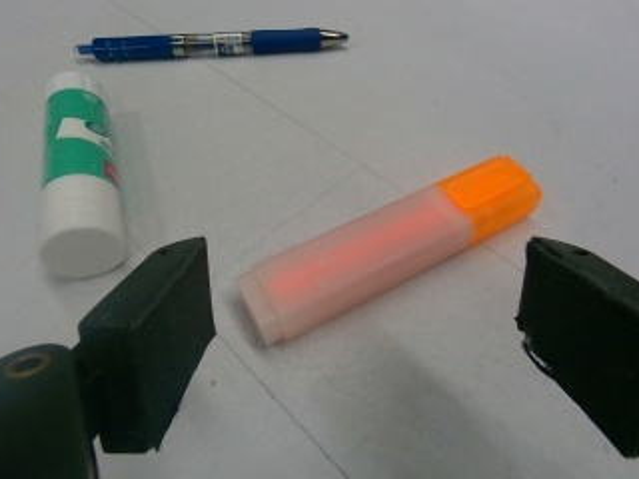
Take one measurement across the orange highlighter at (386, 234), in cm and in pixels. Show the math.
Physical size ≈ 2.6 cm
Endpoints: (375, 211), (408, 277)
Size in pixels = √((408 - 375)² + (277 - 211)²) = 74 px
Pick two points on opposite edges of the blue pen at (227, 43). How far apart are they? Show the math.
Physical size ≈ 14.7 cm
Endpoints: (76, 51), (346, 38)
Size in pixels = √((346 - 76)² + (51 - 38)²) = 270 px
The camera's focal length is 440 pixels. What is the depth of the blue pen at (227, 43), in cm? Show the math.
Depth = focal length · physical size / size in pixels = 440 · 14.7 / 270 = 24.0 cm
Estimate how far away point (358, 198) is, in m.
0.18
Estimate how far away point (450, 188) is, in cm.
15.8
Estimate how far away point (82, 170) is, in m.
0.15
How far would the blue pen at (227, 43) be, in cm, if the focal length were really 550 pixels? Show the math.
Depth = focal length · physical size / size in pixels = 550 · 14.7 / 270 = 29.9 cm
